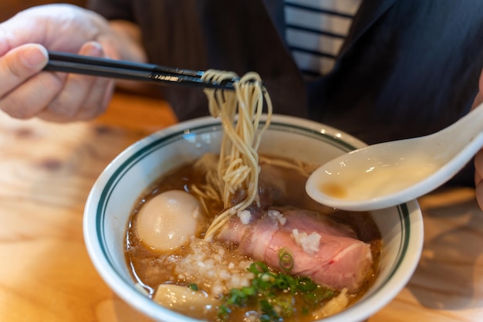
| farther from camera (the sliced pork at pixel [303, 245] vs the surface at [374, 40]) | The surface at [374, 40] |
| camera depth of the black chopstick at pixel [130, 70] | 16 inches |
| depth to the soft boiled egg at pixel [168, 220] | 16 inches |
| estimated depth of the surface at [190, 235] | 16 inches |
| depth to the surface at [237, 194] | 16 inches |
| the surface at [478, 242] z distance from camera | 17 inches |
